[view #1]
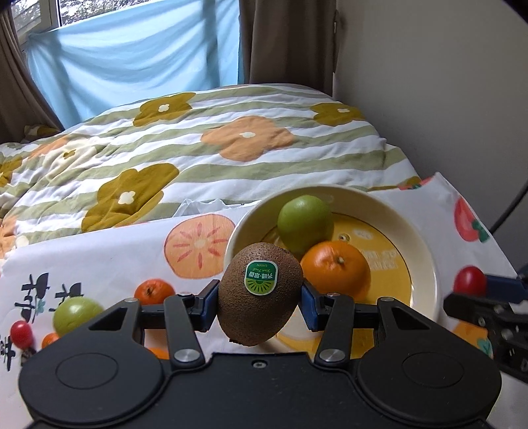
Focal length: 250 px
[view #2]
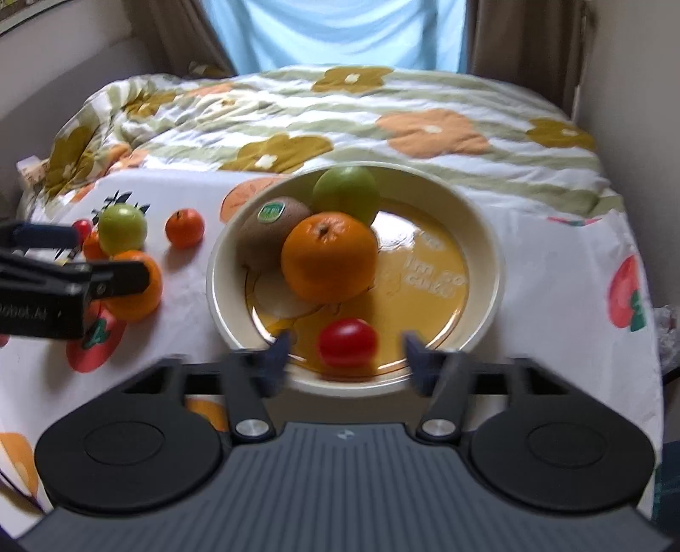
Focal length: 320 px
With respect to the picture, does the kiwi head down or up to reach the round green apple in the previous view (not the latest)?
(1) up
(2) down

(1) up

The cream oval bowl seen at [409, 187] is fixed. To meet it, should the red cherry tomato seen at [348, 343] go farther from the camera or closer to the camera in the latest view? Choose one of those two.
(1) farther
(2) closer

(1) farther

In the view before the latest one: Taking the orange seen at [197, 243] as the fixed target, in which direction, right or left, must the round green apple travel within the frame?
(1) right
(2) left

(2) left

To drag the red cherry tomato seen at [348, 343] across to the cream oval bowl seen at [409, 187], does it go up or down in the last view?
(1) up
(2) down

(1) up

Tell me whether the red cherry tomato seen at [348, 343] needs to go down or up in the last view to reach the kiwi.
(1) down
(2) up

(2) up

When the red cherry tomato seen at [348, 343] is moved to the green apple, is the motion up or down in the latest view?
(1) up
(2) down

(1) up

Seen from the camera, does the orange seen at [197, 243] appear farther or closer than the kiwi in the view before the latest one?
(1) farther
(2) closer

(1) farther

